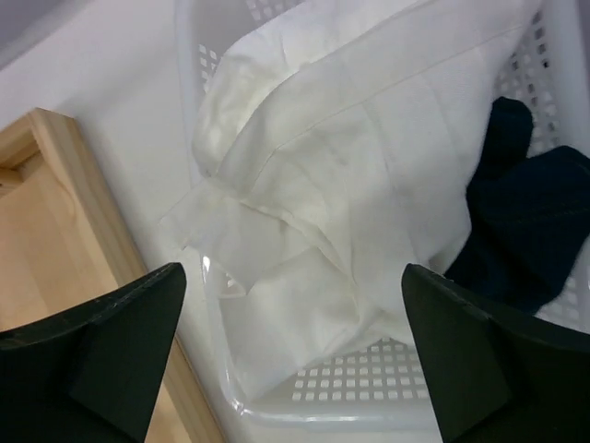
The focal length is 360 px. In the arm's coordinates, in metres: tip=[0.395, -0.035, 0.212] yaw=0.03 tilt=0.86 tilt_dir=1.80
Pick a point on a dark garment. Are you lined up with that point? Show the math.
Dark garment: at (537, 239)
Spot straight below the gripper: (335, 233)
Gap right in the image ≈ 0.147 m
Gap up in the image ≈ 0.004 m
Image right, in the arm's axes = (cos(yaw), sin(yaw)) = (cos(0.03), sin(0.03)) = (1.000, 0.030)
Image up, in the arm's axes = (-sin(yaw), cos(yaw)) = (-0.030, 1.000)
Move = gap right · image right + gap up · image up = 0.147 · (1.000, 0.030) + 0.004 · (-0.030, 1.000) = (0.147, 0.008) m
New position = tip + move = (0.395, -0.035) + (0.147, 0.008) = (0.542, -0.027) m
Distance to move = √(0.147² + 0.008²) = 0.147 m
Lined up (within 0.02 m)? 0.147 ≥ 0.02, so no
